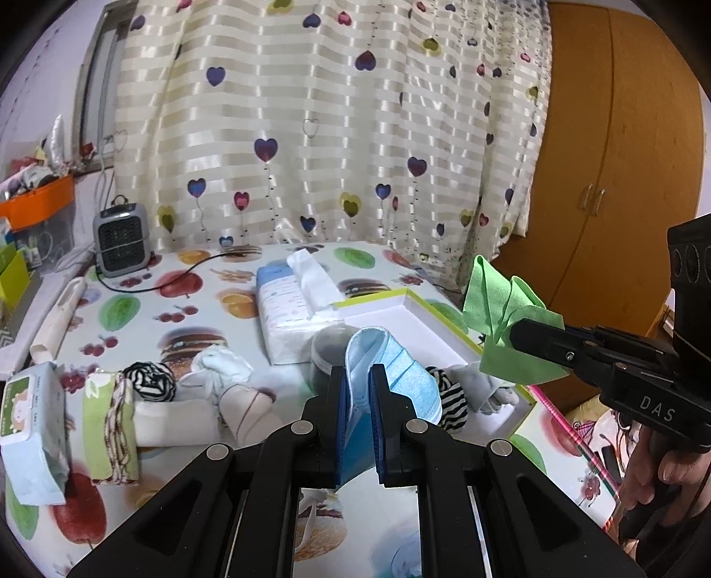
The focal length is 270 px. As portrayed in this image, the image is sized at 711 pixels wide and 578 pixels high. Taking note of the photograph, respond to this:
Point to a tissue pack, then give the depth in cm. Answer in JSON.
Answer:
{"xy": [284, 306], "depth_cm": 30.2}

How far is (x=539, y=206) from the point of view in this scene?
83.6 centimetres

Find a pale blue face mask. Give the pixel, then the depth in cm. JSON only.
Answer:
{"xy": [399, 369], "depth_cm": 13.3}

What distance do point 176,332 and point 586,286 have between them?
112.2cm

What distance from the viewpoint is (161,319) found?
33.0 cm

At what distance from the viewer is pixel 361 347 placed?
133 mm

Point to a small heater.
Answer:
[120,235]

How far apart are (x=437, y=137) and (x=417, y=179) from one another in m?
0.160

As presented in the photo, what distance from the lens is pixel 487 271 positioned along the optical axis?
13.4 centimetres

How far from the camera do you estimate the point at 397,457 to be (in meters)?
0.069

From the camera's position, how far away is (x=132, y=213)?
0.357m

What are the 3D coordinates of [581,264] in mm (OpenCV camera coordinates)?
(794, -132, 707)

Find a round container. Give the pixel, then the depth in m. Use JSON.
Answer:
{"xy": [328, 351], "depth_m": 0.268}

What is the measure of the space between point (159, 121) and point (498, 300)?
0.703m

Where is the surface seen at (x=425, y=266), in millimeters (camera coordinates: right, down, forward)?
(272, -134, 1018)

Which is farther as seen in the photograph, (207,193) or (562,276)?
(562,276)

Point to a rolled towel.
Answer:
(111,426)

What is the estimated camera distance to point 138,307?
33.9 centimetres

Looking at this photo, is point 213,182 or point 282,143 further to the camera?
point 282,143

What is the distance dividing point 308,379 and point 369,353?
19.9 cm

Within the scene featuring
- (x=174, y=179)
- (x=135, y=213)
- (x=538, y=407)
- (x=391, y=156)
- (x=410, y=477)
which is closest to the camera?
(x=410, y=477)

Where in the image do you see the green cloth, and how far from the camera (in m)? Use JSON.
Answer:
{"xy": [502, 311], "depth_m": 0.139}

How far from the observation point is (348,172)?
69.9 cm
